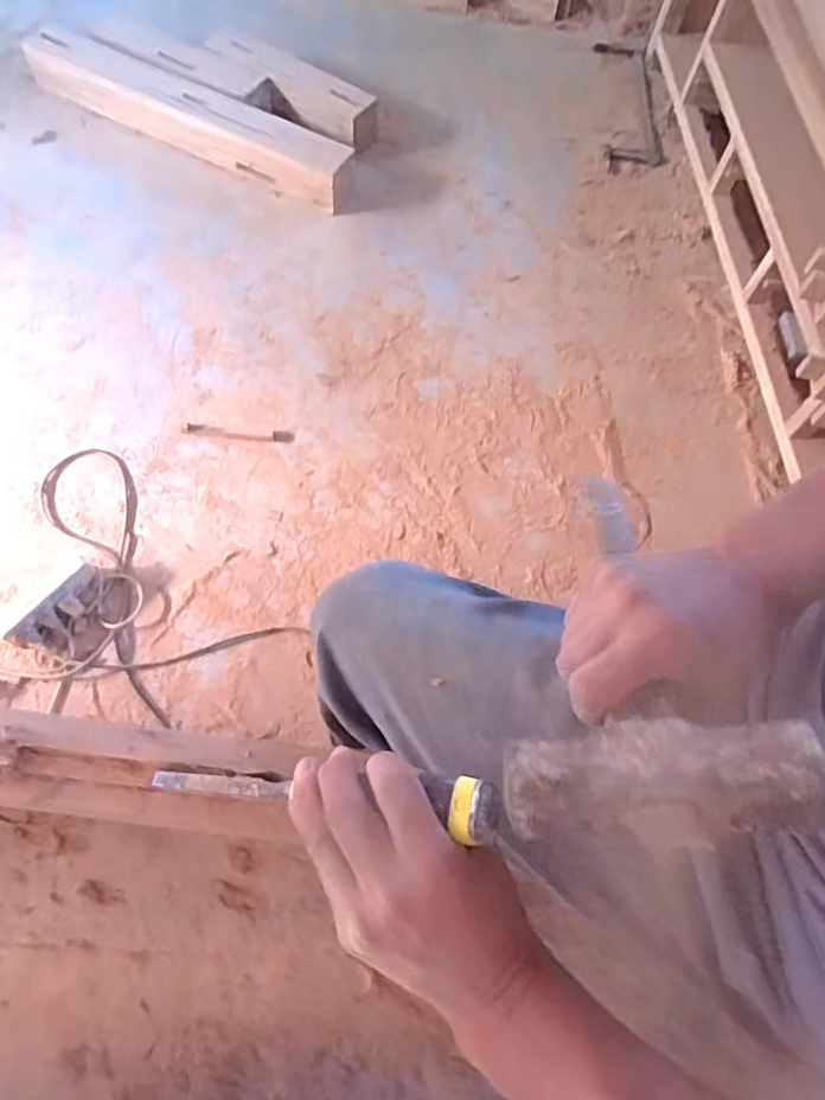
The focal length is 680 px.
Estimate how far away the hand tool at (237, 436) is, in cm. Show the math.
Opposite edges: (183, 430), (295, 438)
Real span across the view ~ 24.7 cm
Span in pixels = sqrt((295 - 183)**2 + (438 - 430)**2) = 112 px
Depth = focal length * real span / span in pixels = 680 * 24.7 / 112 = 150.0 cm
